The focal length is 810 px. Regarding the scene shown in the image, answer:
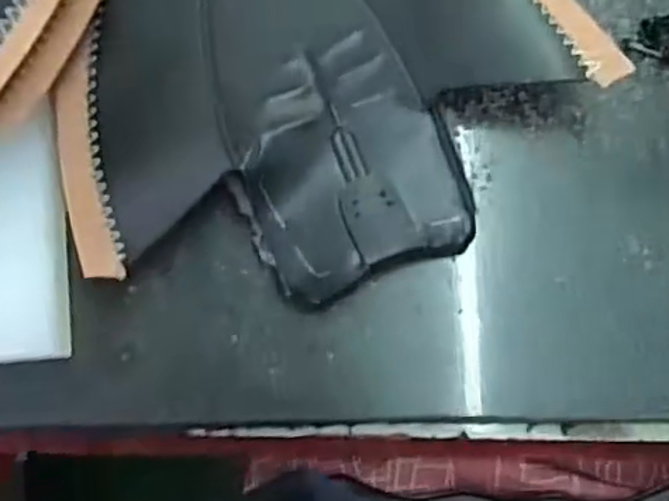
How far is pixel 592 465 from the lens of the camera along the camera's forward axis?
0.451m

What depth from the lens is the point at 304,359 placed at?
365mm

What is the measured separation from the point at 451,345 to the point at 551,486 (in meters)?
0.116

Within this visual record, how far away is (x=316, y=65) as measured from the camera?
383 mm

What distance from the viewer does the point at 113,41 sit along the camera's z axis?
1.266 feet

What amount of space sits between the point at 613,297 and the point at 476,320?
0.218 feet

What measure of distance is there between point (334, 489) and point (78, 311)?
0.507ft

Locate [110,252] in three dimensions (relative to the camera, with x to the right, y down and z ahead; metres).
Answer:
(-0.091, 0.001, 0.349)

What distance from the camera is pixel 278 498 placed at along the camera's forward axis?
0.409 metres

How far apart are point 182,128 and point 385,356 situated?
13.6 cm

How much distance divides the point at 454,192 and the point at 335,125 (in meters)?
0.061

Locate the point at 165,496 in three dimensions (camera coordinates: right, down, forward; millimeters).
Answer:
(-261, 388, 1300)

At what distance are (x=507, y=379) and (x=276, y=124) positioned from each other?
0.521 feet

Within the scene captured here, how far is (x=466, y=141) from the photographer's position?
38.3 centimetres

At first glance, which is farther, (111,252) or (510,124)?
(510,124)

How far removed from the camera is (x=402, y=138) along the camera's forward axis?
1.231 feet

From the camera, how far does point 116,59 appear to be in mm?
384

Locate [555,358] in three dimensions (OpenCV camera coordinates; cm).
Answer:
(10.6, 5.1, 37.6)

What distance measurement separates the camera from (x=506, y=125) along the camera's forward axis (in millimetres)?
388
